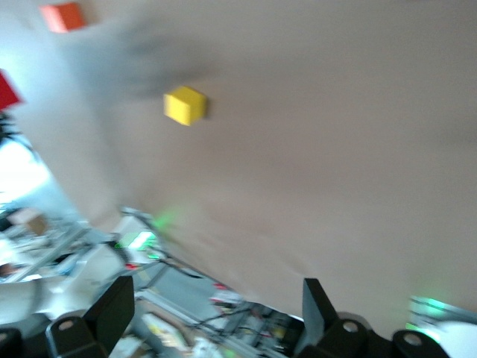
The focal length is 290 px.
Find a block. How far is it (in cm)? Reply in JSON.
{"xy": [184, 104], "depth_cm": 51.0}
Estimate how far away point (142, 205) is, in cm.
96.2
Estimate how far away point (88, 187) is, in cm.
116.0
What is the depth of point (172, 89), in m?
0.569
